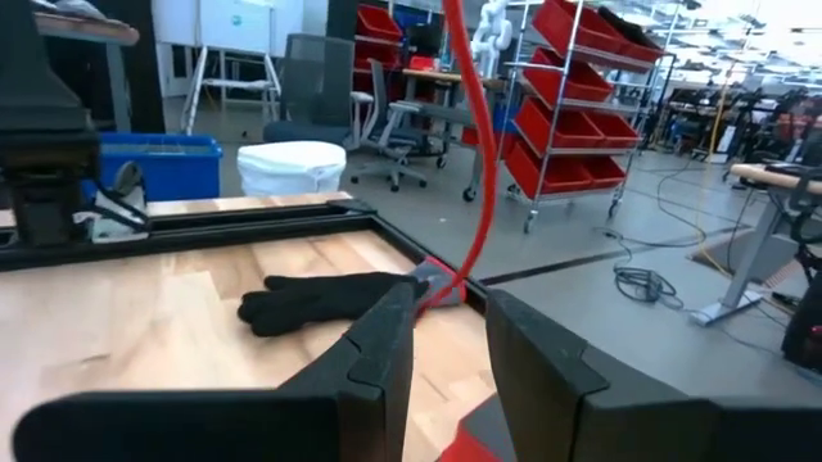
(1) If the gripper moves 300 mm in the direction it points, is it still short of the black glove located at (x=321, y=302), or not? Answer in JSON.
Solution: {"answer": false}
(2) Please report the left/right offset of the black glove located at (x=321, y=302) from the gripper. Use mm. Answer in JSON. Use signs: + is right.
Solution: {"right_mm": -97}
